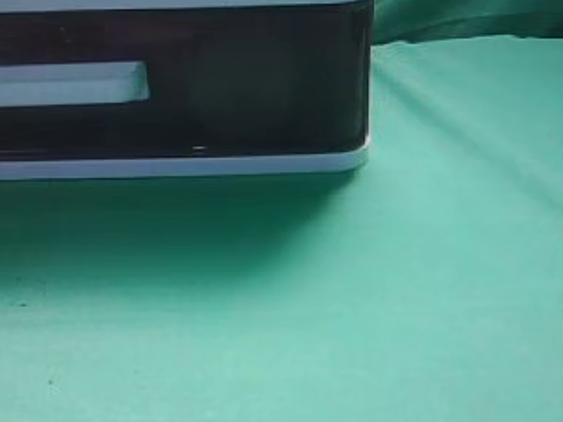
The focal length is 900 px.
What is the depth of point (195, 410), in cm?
35.8
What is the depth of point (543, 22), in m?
0.68
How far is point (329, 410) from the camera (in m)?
0.35
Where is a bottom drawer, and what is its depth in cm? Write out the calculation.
Location: (61, 99)
Endpoints: (63, 14), (68, 175)
Size in the image = sqrt((68 - 63)^2 + (175 - 14)^2) = 161 px
Physical size ≈ 8.9 cm
Distance = focal length * physical size / size in the image = 900 * 8.9 / 161 = 49.8 cm
